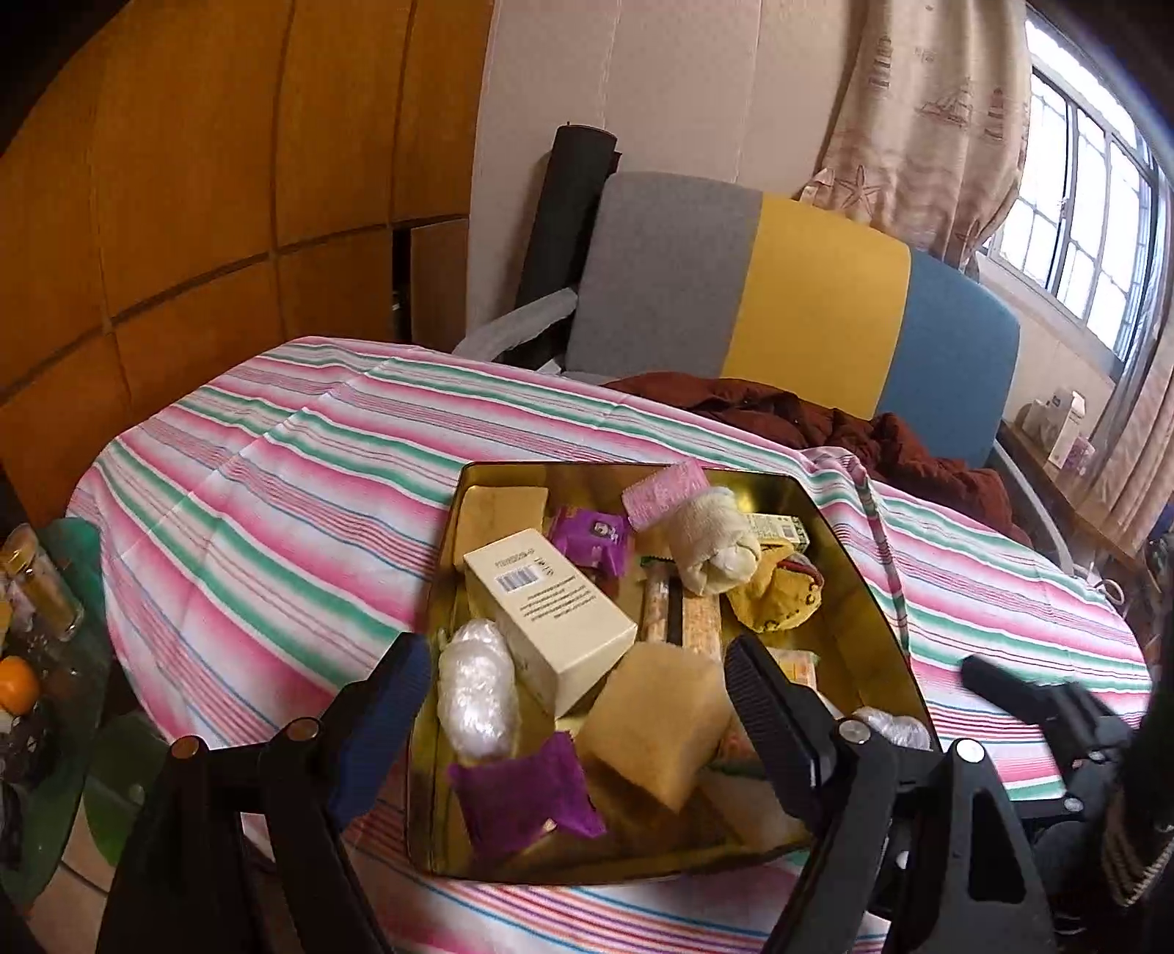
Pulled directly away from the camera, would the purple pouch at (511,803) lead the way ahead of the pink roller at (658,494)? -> No.
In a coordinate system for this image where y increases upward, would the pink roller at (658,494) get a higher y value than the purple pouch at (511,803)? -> Yes.
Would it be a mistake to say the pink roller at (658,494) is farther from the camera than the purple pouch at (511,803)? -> No.
